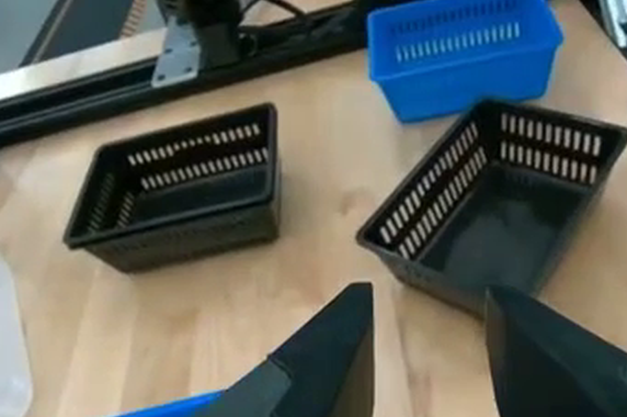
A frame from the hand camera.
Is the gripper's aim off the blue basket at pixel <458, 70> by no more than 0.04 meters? no
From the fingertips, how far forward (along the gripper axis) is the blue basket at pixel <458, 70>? 39.0 centimeters
